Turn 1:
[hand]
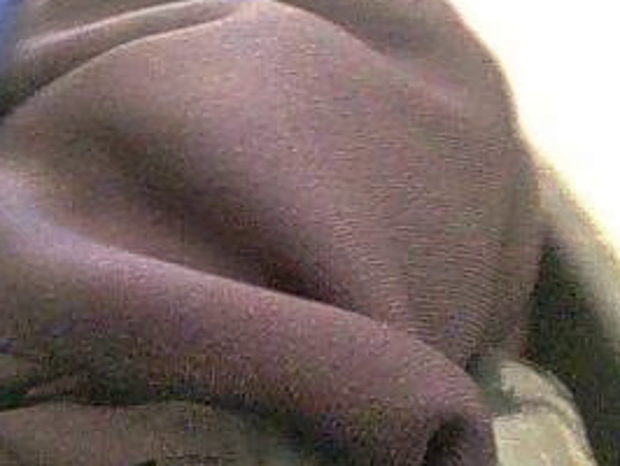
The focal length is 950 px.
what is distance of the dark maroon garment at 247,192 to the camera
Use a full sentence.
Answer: As far as I can tell, the dark maroon garment at 247,192 is 0.080 meters from the camera.
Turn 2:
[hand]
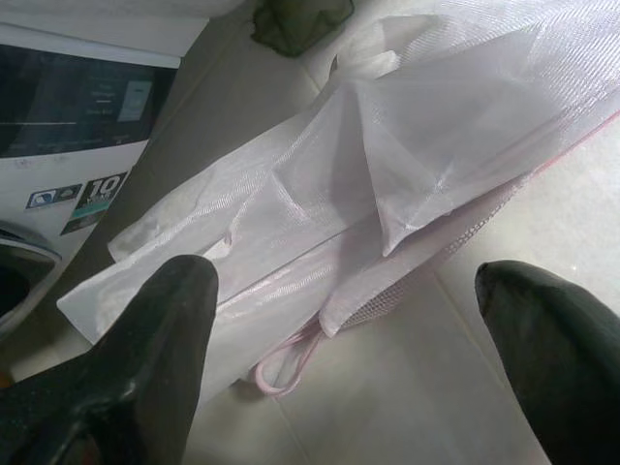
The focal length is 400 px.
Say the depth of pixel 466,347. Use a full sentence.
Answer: The camera is separated from pixel 466,347 by 0.371 meters.
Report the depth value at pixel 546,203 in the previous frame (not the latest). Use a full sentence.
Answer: Pixel 546,203 in the previous frame (not the latest) sits 0.113 meters from the camera.
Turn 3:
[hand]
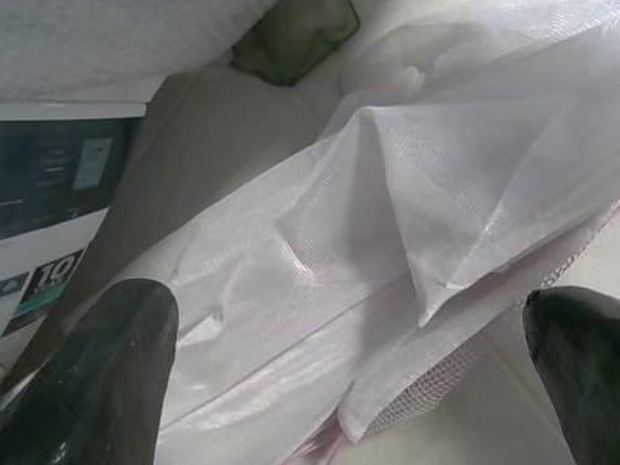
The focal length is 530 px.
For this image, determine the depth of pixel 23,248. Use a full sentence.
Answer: Measured from the camera, pixel 23,248 is 0.344 meters away.
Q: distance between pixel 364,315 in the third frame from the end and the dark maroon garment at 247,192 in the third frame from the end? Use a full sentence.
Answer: Going straight from pixel 364,315 in the third frame from the end to the dark maroon garment at 247,192 in the third frame from the end covers 0.014 meters.
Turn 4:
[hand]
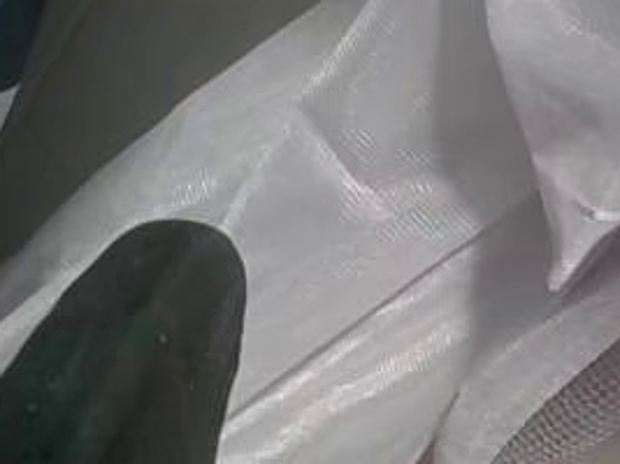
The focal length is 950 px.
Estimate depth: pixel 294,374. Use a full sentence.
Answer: In this image, the depth of pixel 294,374 is roughly 0.361 meters.
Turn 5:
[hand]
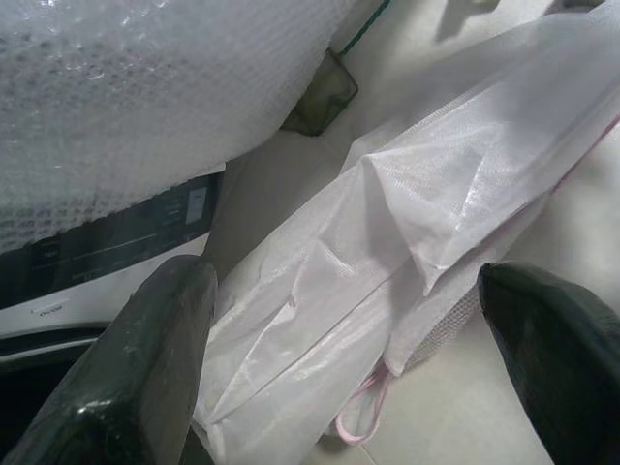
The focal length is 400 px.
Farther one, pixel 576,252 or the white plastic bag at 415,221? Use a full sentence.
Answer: In this photo, of pixel 576,252 and the white plastic bag at 415,221, the more distant one is pixel 576,252.
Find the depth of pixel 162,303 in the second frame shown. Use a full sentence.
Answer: The range from the camera to pixel 162,303 in the second frame shown is 0.071 meters.
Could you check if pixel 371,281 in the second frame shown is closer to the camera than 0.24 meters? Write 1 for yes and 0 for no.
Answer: 0
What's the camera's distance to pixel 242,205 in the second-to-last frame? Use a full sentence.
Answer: The estimated depth of pixel 242,205 in the second-to-last frame from the camera is 0.349 meters.
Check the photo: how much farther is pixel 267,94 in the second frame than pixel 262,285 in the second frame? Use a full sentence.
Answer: The depth of pixel 267,94 in the second frame exceeds that of pixel 262,285 in the second frame by 0.095 meters.
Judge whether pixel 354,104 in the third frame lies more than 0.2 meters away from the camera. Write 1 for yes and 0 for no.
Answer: 1
